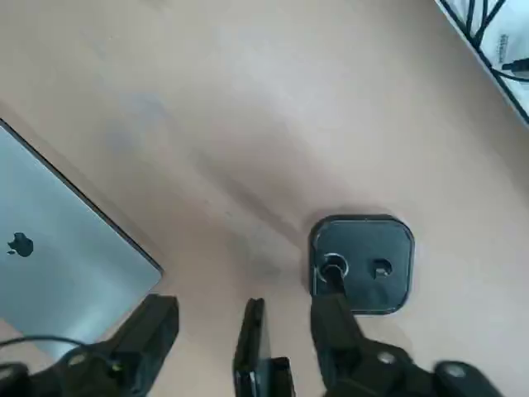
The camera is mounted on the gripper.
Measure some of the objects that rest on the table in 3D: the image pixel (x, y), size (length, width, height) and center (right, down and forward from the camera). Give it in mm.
- black square plastic base: [374, 254]; [123, 119, 23]; [115, 80, 384] mm

